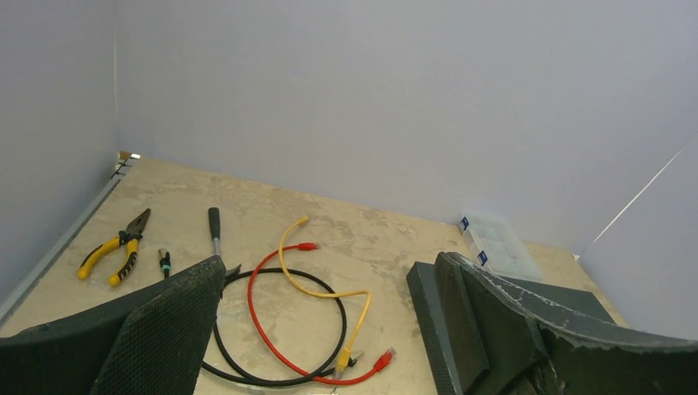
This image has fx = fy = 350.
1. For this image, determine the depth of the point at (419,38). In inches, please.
~25.0 in
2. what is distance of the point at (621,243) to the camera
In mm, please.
~904 mm
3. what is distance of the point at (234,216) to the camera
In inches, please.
~26.1 in
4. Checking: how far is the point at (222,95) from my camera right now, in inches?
~26.2 in
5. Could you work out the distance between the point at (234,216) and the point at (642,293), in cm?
~93.9 cm
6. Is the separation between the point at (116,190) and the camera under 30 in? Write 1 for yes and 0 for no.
1
